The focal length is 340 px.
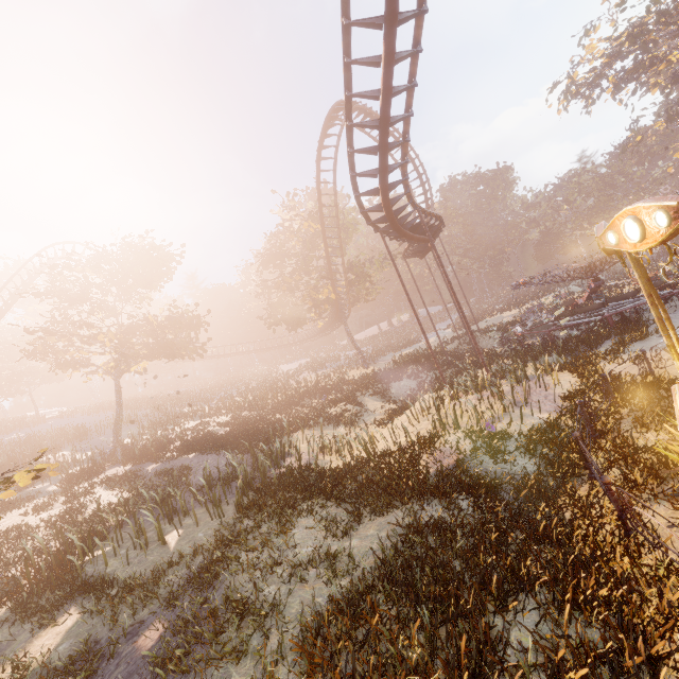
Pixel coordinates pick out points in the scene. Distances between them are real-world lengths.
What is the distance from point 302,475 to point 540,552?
803 centimetres

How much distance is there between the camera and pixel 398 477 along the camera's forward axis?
32.7 ft

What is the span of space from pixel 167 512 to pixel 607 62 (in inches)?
2184

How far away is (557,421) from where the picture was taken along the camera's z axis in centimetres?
1102

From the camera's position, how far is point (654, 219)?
4410 millimetres

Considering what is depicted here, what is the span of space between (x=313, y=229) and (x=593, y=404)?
28470mm

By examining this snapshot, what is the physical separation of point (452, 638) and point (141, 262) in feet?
90.4

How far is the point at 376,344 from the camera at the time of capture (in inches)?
2406

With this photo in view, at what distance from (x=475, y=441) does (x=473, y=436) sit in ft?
1.51

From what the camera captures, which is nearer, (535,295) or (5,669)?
(5,669)

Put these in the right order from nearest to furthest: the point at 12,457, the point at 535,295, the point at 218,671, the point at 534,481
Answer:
the point at 218,671, the point at 534,481, the point at 12,457, the point at 535,295

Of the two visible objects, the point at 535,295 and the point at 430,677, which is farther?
the point at 535,295

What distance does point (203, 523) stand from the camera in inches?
415

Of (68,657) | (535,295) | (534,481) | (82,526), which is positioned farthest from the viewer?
(535,295)

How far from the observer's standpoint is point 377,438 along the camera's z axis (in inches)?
632

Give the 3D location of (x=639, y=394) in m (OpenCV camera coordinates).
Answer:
(9.14, 1.67, 10.35)

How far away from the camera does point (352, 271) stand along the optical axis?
33.7m

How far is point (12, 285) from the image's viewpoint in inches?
2057

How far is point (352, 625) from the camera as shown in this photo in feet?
15.8

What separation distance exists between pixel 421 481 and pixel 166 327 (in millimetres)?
20045

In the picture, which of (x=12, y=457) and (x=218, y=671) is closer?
(x=218, y=671)

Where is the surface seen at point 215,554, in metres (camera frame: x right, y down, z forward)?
(-3.03, 5.26, 8.31)

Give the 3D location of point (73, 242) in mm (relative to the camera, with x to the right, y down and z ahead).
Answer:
(-28793, -10517, 36781)
